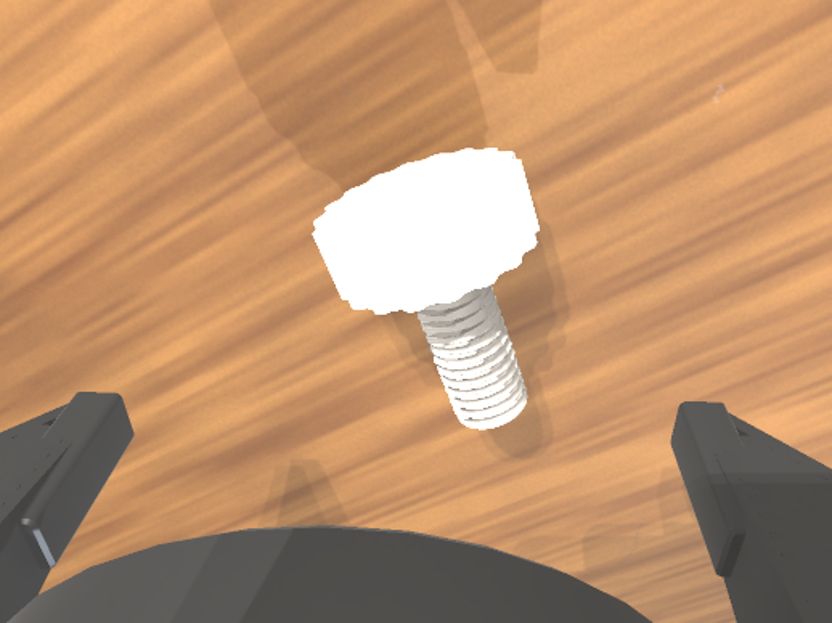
(1) How big is the sideways gap from the hand to the bolt, and which way in millimeters?
Solution: right 6mm
(2) How big is the sideways gap from the hand to the spot at (625, 252), and which way?
[a] right 44mm [b] left 44mm
Solution: a
(3) How big is the sideways gap from the hand to the spot at (87, 230), and which way?
[a] left 72mm [b] right 72mm
Solution: a
(4) Forward gap along the approach axis between gripper tips and the bolt in millimeters?
Solution: 8mm
(5) Measured only along the gripper's pointing direction, how far away from the fingertips is the spot at (625, 252)?
[a] 44mm [b] 68mm [c] 107mm [d] 169mm
Solution: a
(6) The spot at (87, 230) — depth?
[a] 210mm [b] 147mm [c] 299mm [d] 103mm
Solution: b
